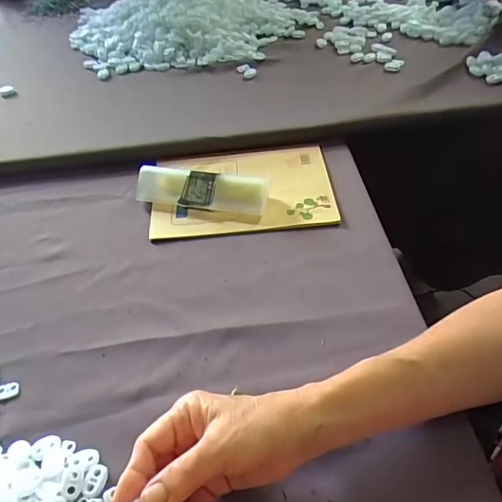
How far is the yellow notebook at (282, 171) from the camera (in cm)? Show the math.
Edges: (152, 205), (332, 187)
Physical size ≈ 21.4 cm
Apparent size = √((332 − 152)² + (205 − 187)²) = 181 px
Focal length ≈ 460 px
Distance from the camera = focal length × physical size ÷ apparent size = 460 × 21.4 ÷ 181 = 54.4 cm
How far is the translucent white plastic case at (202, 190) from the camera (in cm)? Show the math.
Edges: (137, 182), (267, 197)
Physical size ≈ 15.0 cm
Apparent size = √((267 − 137)² + (197 − 182)²) = 131 px
Distance from the camera = focal length × physical size ÷ apparent size = 460 × 15.0 ÷ 131 = 52.7 cm
